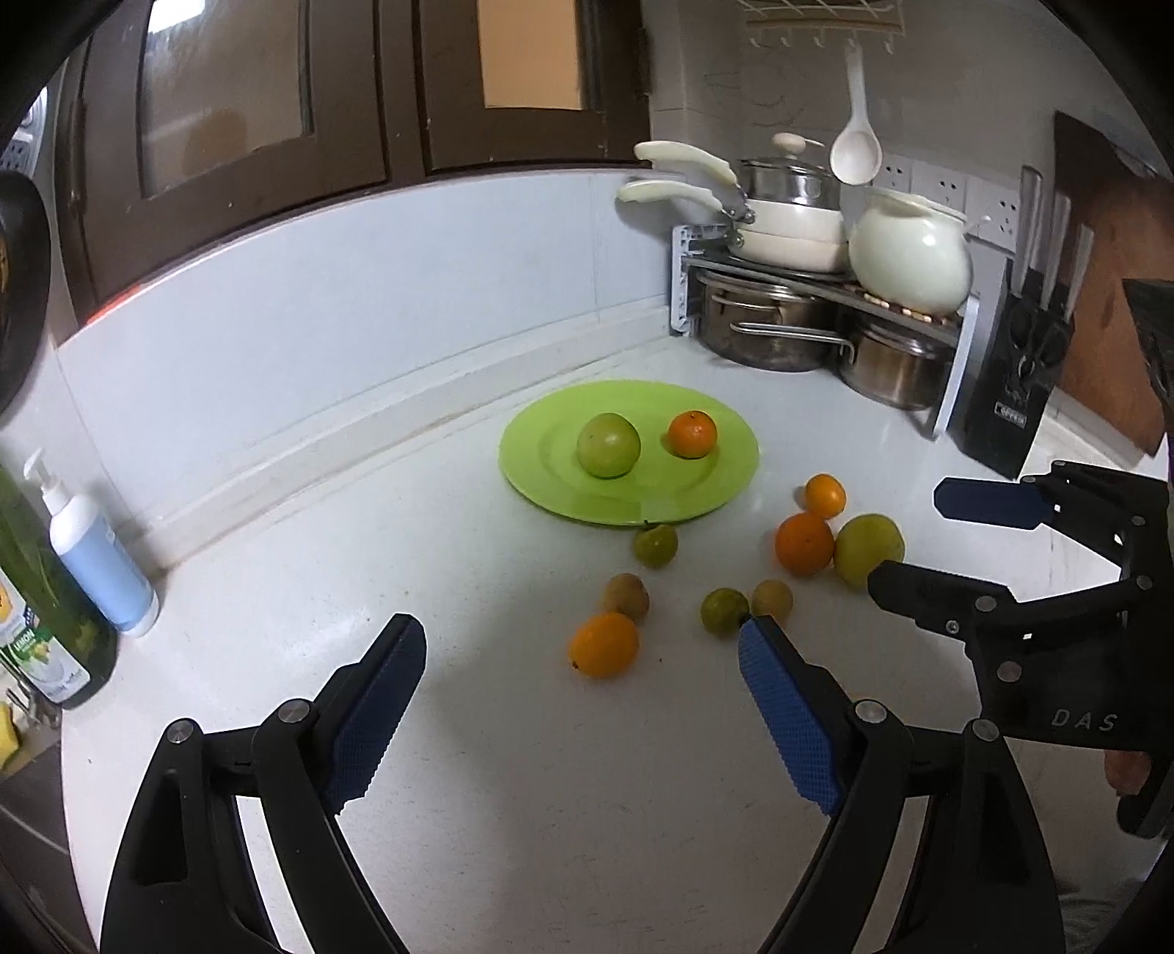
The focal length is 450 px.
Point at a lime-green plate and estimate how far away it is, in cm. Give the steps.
Location: (666, 488)
Endpoints: (499, 453), (758, 453)
Span in the image = 758 - 499 = 259 px
Physical span: about 22.0 cm
Depth = focal length * physical span / span in the image = 450 * 22.0 / 259 = 38.2 cm
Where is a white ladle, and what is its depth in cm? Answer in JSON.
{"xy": [845, 166], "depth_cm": 37.3}
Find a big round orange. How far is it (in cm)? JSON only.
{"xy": [805, 544], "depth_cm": 26.1}
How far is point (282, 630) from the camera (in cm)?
26.1
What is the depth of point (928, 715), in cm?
18.3
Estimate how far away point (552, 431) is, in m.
0.42
